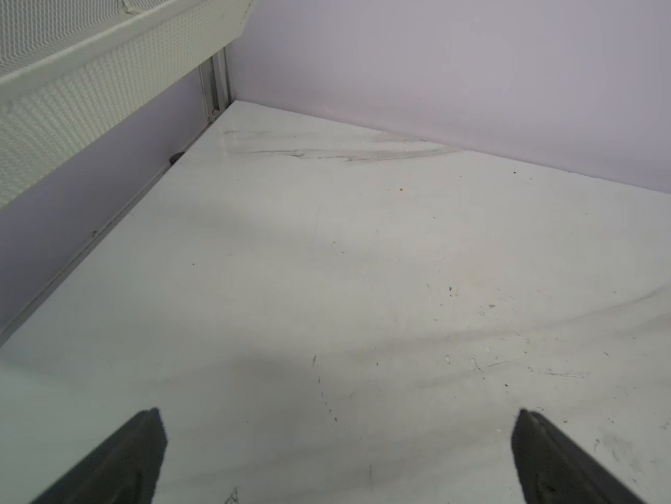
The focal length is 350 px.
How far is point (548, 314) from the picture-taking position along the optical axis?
293 millimetres

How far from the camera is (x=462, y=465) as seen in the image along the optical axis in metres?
0.22

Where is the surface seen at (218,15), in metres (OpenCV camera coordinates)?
(-0.071, -0.136, 0.212)

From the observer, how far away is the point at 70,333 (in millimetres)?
254

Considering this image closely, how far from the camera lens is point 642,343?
0.925 ft

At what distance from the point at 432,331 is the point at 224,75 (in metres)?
0.42

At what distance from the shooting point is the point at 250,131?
0.43 metres

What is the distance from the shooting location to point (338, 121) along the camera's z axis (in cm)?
50.3

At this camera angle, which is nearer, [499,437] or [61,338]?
[499,437]

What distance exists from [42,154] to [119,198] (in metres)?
0.23

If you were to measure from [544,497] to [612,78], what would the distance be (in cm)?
45.7

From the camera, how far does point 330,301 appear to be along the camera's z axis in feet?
0.94

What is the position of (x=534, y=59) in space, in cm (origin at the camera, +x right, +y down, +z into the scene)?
(22.7, -20.6, 38.8)

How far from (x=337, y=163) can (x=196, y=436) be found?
0.28 m

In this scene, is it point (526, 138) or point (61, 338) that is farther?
point (526, 138)

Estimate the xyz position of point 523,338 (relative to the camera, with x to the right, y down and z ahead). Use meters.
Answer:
(0.147, 0.062, 0.277)

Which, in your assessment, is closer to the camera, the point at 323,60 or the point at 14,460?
the point at 14,460

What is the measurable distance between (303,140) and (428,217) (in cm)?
17.9

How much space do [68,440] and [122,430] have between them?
17.3 centimetres

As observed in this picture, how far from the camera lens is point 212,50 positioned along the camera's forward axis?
0.24 m

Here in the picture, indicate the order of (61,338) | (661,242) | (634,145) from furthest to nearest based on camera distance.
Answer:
(634,145) → (661,242) → (61,338)

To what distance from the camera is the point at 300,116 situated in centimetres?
46.7

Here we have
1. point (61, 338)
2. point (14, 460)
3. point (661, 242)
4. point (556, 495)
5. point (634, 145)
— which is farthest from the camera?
point (634, 145)
